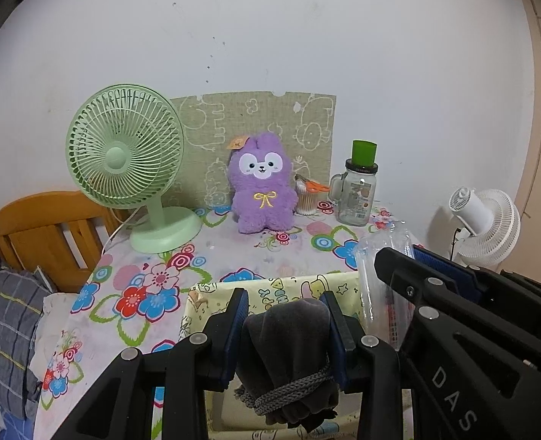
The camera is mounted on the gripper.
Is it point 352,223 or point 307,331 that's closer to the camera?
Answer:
point 307,331
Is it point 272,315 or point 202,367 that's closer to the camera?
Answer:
point 202,367
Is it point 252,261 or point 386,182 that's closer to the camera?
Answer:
point 252,261
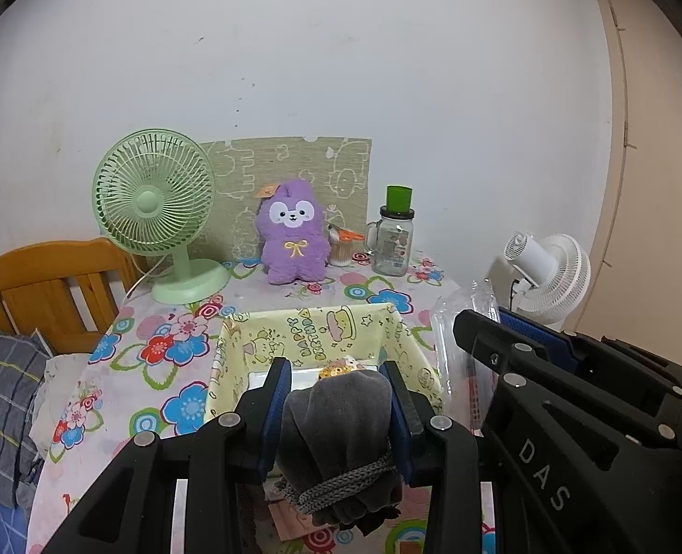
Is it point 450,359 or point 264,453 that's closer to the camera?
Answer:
point 264,453
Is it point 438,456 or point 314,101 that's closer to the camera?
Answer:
point 438,456
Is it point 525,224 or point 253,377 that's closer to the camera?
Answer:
point 253,377
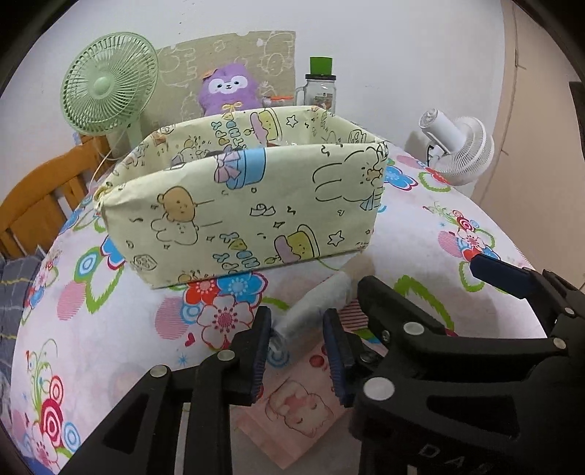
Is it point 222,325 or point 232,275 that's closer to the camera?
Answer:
point 222,325
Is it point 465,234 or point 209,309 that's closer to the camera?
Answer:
point 209,309
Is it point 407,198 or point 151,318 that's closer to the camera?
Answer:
point 151,318
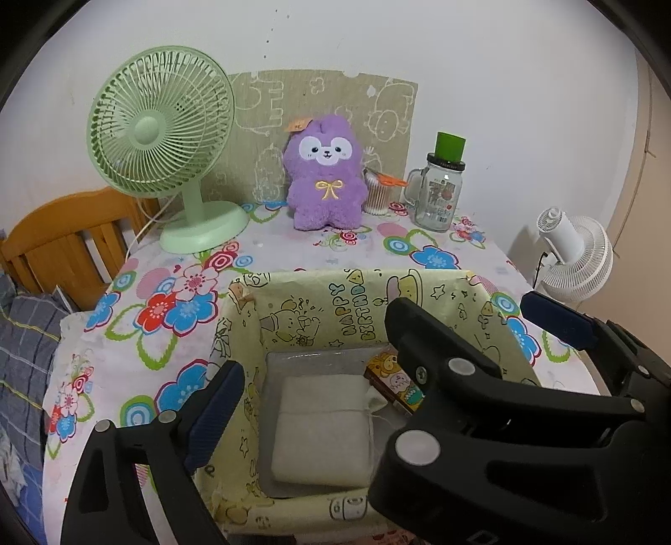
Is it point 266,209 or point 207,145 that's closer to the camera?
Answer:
point 207,145
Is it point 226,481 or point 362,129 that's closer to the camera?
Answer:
point 226,481
